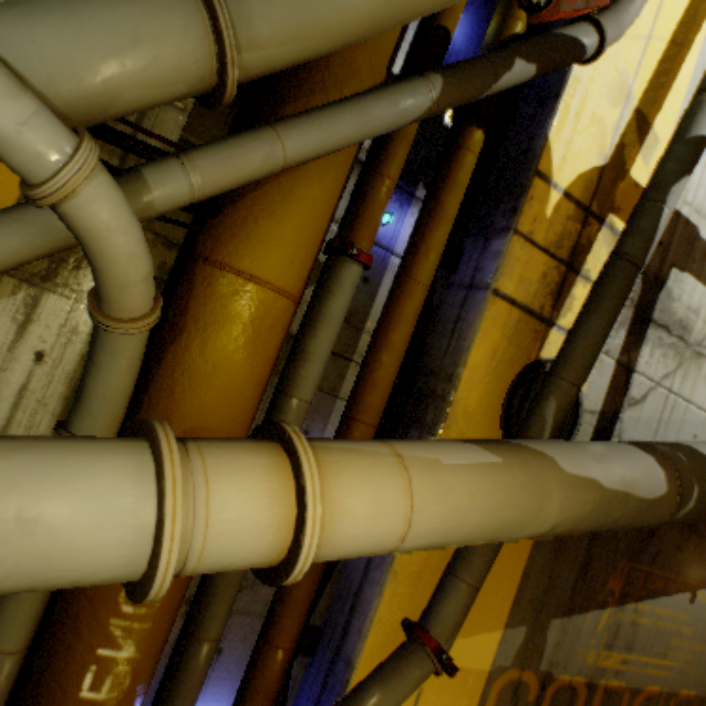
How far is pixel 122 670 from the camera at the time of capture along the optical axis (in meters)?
3.06

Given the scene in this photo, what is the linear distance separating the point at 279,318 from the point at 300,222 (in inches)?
20.9

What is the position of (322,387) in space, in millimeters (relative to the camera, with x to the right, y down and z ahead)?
(-232, 224, 4275)

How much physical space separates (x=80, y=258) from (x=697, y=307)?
5.38 meters

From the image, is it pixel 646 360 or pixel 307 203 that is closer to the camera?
pixel 307 203

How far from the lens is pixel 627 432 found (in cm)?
552

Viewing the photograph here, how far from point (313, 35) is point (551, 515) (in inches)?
99.3

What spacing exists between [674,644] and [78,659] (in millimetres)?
5819

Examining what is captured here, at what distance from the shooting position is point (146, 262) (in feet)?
7.96

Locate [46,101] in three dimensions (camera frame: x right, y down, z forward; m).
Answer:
(-1.13, -0.92, 2.07)

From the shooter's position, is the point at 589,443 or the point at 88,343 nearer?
the point at 88,343

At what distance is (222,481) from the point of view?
219cm

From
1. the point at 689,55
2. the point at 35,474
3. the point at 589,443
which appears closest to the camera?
the point at 35,474

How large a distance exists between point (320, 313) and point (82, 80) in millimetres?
1960

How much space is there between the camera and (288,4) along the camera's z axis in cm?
238

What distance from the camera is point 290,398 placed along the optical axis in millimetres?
3701

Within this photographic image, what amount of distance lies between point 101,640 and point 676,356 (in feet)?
17.0

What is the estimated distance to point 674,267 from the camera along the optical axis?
5.54 metres

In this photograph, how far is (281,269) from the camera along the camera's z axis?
3.17 meters

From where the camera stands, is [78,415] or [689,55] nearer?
[78,415]

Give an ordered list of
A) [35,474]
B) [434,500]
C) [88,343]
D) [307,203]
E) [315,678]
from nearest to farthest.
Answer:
[35,474] → [434,500] → [88,343] → [307,203] → [315,678]

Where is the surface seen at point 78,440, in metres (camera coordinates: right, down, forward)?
(-0.97, 0.30, 2.08)

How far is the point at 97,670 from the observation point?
2.99m
